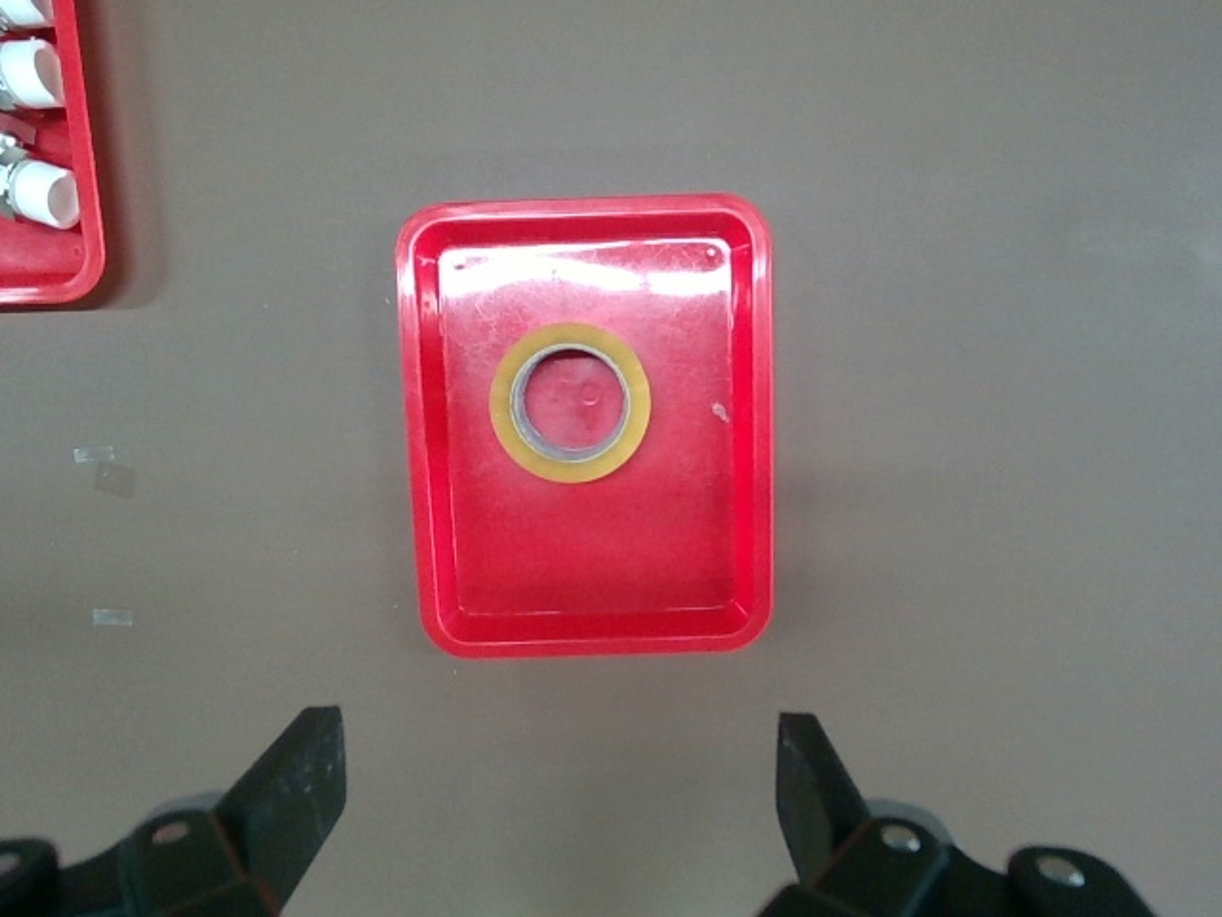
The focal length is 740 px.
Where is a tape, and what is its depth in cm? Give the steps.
Location: (554, 463)
Edge pixels: (489, 403), (650, 403)
Span in pixels = 650 - 489 = 161 px
True span ≈ 11.2 cm
Depth = focal length × true span / span in pixels = 740 × 11.2 / 161 = 51.5 cm
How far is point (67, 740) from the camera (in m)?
0.602
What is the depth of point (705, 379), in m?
0.558
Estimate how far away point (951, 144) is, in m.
0.533
